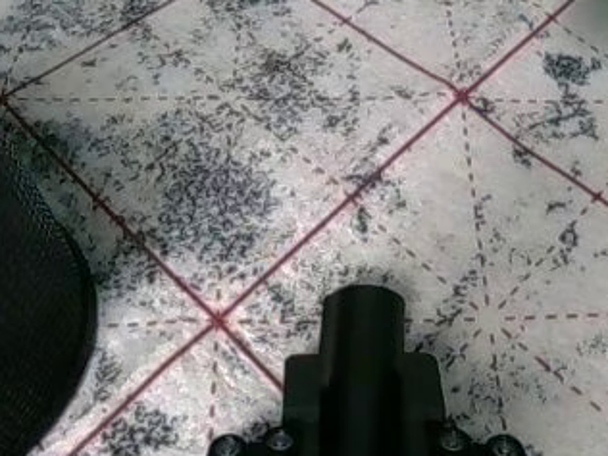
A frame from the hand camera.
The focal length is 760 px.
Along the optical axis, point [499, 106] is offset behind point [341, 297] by 6.4 centimetres.
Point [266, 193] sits 21.4 centimetres from the camera.
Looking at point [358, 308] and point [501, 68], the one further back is point [501, 68].
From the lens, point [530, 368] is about 19.0 centimetres away.
